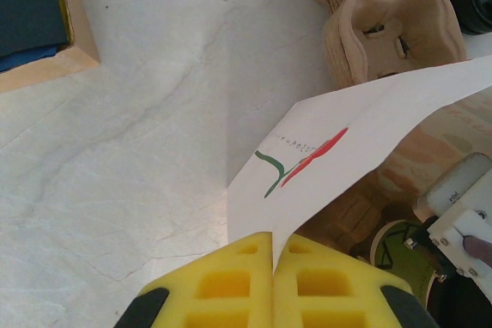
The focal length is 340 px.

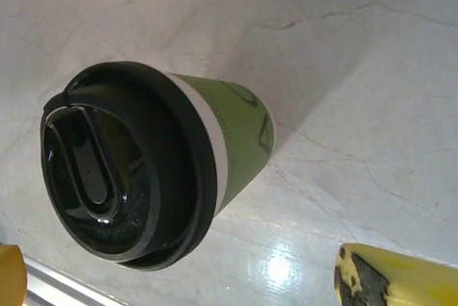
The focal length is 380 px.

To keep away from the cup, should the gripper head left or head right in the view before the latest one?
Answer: left
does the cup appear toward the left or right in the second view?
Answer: left
